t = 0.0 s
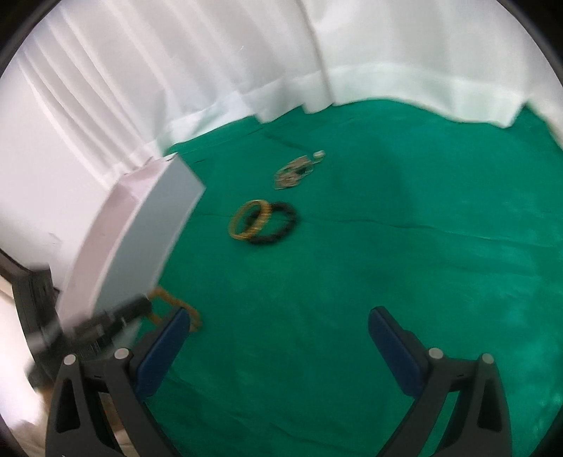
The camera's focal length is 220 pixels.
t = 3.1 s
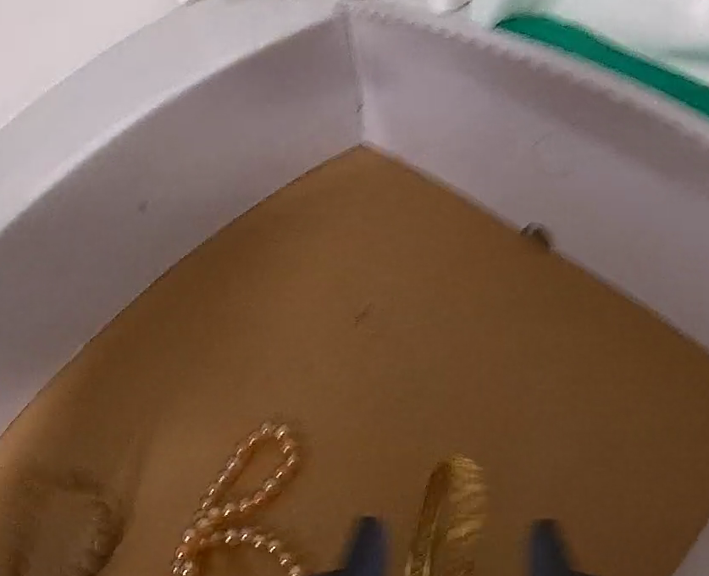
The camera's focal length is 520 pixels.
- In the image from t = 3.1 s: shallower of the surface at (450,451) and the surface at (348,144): the surface at (450,451)
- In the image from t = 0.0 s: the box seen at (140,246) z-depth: 30.2 cm
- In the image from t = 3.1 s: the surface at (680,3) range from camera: 32.5 cm
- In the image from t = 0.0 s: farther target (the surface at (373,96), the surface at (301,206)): the surface at (373,96)
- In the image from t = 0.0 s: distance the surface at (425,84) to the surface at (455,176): 22.7 cm
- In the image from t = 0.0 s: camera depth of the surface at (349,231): 24.3 cm
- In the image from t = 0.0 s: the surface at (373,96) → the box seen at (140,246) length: 54.4 cm
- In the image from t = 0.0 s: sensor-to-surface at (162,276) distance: 33.5 cm
